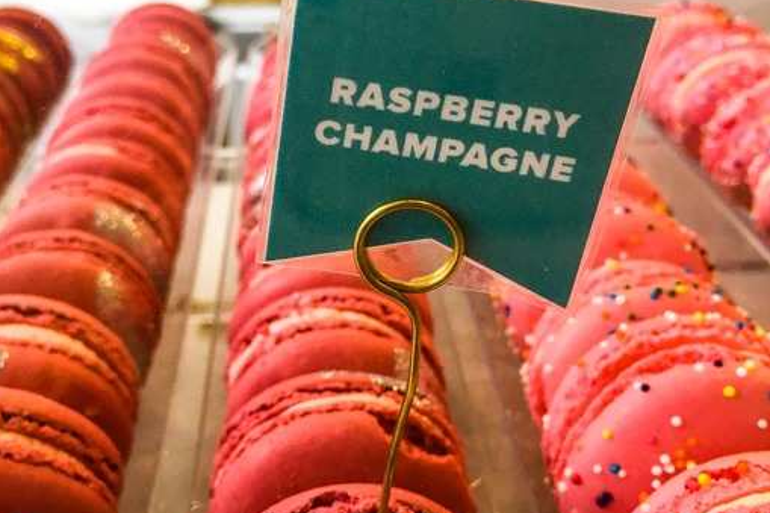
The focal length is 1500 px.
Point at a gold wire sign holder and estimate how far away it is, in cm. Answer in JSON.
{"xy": [410, 307], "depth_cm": 22.5}
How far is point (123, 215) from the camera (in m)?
0.34
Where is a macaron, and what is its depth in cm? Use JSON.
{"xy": [672, 416], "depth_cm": 26.4}
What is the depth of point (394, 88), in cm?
21.6
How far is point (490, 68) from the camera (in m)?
0.21
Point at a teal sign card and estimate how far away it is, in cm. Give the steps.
Location: (450, 120)
Edges: (283, 102), (619, 135)
Span in pixels = sqrt((619 - 283)^2 + (135 - 102)^2) = 338 px
Actual span ≈ 4.9 cm
Distance from the camera = focal length * actual span / span in pixels = 1500 * 4.9 / 338 = 21.7 cm
